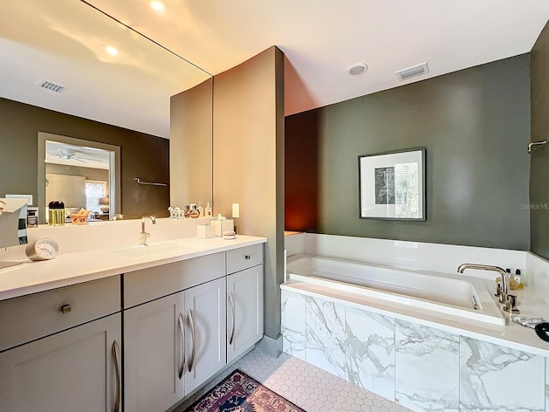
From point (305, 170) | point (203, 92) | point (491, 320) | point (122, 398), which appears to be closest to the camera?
point (122, 398)

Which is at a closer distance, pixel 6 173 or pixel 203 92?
pixel 6 173

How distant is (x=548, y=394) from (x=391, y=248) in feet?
4.67

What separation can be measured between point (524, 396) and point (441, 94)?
2247 millimetres

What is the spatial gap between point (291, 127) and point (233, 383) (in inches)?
110

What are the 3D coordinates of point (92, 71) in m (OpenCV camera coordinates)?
(-1.20, -0.89, 1.52)

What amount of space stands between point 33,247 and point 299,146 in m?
2.63

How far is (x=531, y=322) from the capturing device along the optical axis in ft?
3.99

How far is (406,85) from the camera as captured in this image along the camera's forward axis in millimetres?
2326

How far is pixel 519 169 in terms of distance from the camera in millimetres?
1864

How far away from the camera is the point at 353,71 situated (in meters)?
2.10

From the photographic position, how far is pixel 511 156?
74.5 inches

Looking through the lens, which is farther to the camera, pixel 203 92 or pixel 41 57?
pixel 203 92

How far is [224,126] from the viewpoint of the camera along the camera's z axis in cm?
211

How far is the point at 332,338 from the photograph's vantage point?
164cm

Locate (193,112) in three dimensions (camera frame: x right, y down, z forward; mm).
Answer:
(-733, -847, 2086)

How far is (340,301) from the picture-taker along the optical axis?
1.58 m

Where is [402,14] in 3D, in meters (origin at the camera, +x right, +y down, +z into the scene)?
(0.81, -1.21, 1.45)

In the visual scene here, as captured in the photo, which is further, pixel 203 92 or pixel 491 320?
pixel 203 92

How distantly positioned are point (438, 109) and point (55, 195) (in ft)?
9.90

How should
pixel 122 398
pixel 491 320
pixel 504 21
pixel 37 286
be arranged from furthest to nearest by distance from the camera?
pixel 504 21, pixel 491 320, pixel 122 398, pixel 37 286

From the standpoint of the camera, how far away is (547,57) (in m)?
1.52

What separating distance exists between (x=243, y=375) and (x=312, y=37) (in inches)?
95.9
